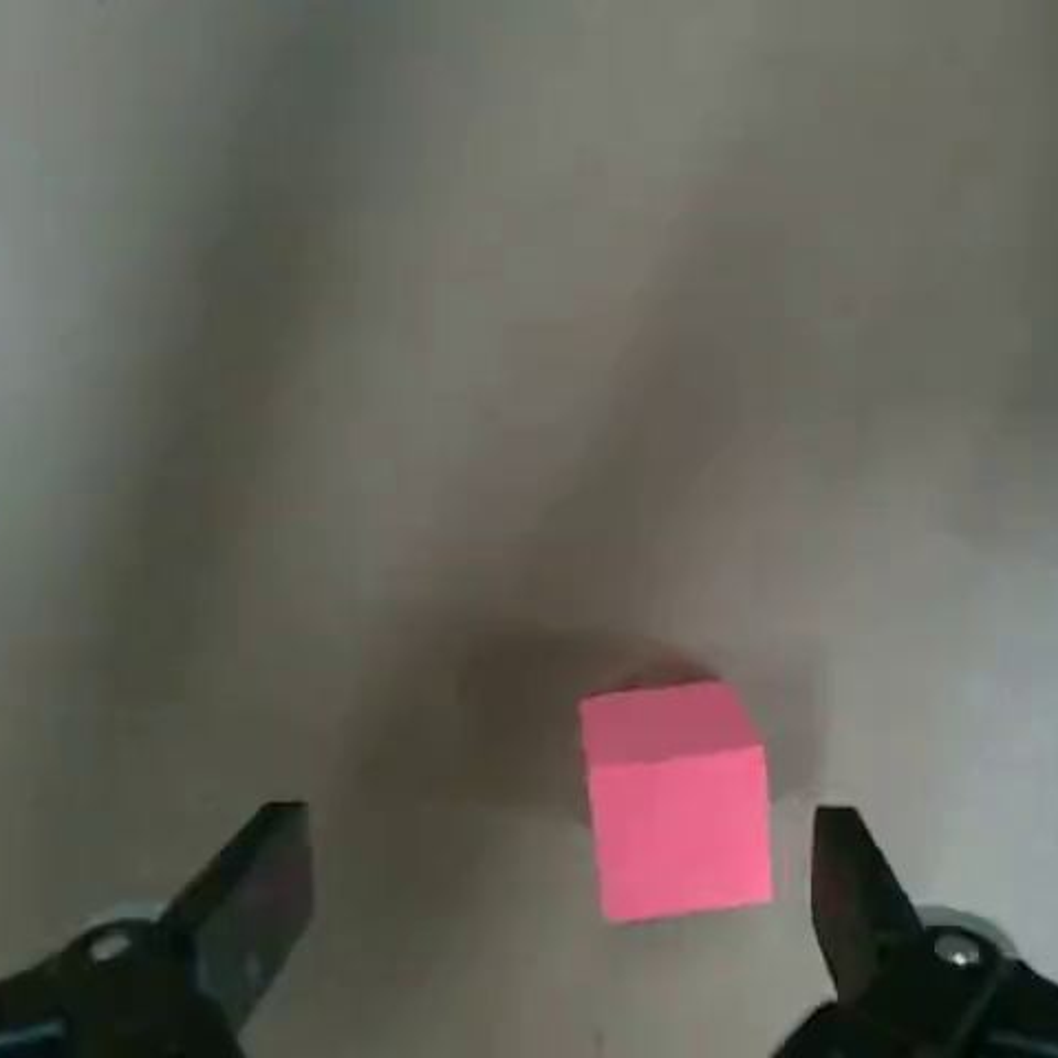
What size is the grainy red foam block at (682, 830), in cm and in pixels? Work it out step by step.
Real size ~ 8.1 cm
Edges: (667, 688), (692, 911)
Apparent size = sqrt((692 - 667)**2 + (911 - 688)**2) = 224 px
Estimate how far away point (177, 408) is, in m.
0.302
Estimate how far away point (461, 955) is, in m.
0.359
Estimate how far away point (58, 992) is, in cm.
8.9
